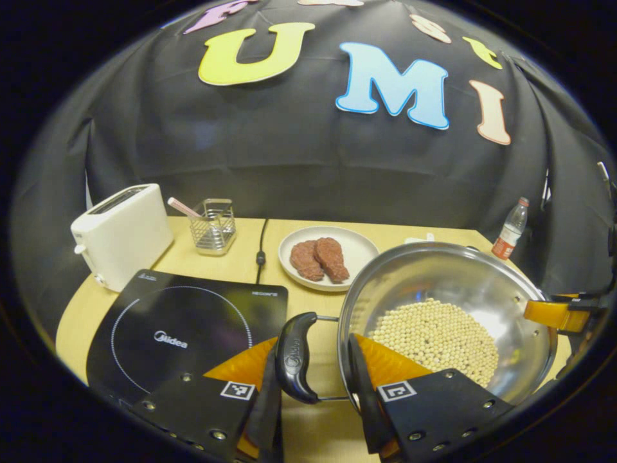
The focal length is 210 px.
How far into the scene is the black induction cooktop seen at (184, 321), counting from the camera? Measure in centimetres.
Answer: 21.4 cm
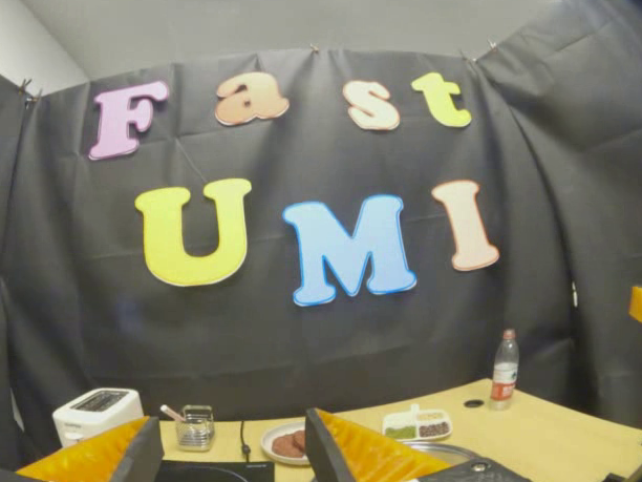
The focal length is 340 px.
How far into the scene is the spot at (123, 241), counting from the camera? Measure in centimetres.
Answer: 89.1 cm
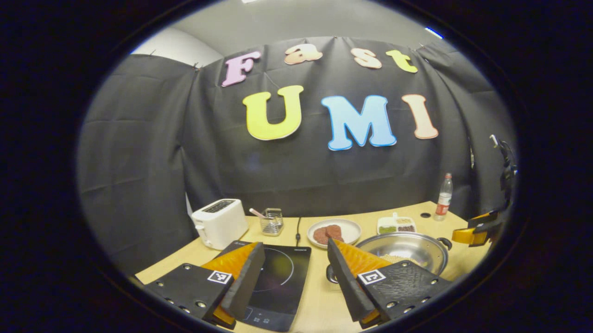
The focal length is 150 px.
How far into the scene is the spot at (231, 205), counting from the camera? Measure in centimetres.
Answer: 56.5 cm
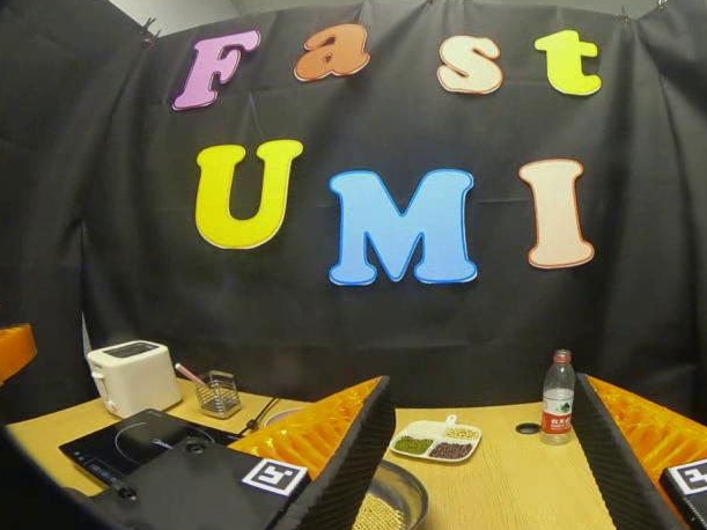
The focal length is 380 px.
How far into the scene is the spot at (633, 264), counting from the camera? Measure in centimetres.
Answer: 71.8 cm
